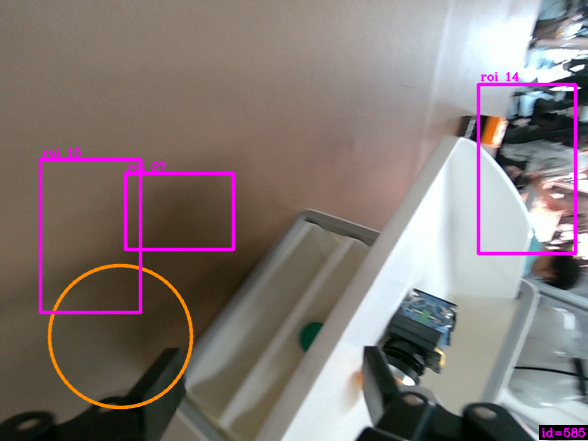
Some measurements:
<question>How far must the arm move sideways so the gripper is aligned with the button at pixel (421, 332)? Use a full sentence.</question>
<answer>To be in line with the button at pixel (421, 332), the fingertips should slide 4 inches to the right.</answer>
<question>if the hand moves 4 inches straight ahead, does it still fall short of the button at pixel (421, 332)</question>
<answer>No</answer>
